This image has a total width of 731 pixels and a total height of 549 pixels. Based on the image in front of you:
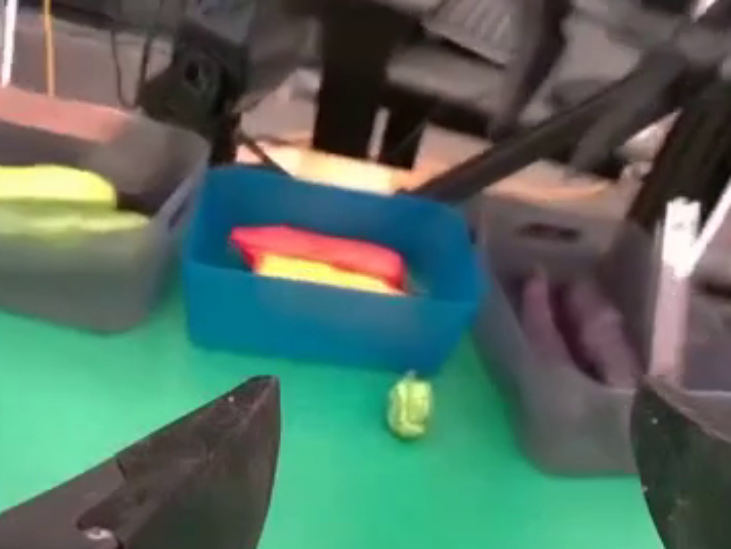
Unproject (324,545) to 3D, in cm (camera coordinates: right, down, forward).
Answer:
(-2.0, 13.6, 33.0)

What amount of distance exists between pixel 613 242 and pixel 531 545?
0.274 metres

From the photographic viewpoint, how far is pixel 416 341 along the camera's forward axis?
0.427m

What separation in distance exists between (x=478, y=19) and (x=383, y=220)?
0.506 m

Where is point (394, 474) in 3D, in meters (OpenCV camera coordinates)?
(0.017, 0.114, 0.376)

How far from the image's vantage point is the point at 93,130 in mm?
518

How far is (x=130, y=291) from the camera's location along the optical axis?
41.7 centimetres

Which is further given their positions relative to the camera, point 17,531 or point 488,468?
point 488,468

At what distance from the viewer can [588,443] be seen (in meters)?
0.385

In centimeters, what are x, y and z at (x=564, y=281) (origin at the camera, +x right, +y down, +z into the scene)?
(16.1, 0.6, 52.9)

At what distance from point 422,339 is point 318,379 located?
0.235 ft

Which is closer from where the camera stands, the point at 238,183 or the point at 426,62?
the point at 238,183

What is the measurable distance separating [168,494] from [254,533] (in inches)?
1.15

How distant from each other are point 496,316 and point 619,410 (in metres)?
0.114

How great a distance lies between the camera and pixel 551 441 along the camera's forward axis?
0.391 m

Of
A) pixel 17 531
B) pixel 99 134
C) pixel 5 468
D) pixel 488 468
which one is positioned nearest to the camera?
pixel 17 531

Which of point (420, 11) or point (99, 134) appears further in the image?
point (420, 11)

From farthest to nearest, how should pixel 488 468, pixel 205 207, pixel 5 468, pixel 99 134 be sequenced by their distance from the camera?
pixel 99 134
pixel 205 207
pixel 488 468
pixel 5 468

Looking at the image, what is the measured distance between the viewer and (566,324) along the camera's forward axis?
49.1 cm

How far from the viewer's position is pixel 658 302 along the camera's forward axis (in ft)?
1.594

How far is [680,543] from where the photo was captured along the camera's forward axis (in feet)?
0.289

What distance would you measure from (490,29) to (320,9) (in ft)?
0.828

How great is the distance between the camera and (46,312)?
420 millimetres
